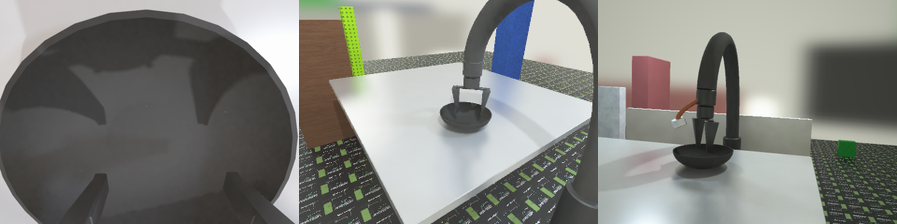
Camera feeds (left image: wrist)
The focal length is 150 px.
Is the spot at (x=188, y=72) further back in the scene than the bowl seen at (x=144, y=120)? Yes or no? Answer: no
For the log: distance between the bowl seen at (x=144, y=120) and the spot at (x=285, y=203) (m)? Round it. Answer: approximately 0.20 meters
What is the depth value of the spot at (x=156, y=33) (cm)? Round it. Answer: approximately 8 centimeters
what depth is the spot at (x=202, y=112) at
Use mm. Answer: approximately 130 millimeters
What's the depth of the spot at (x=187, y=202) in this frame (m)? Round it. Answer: approximately 0.15 meters
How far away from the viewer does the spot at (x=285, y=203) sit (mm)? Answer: approximately 180 millimeters
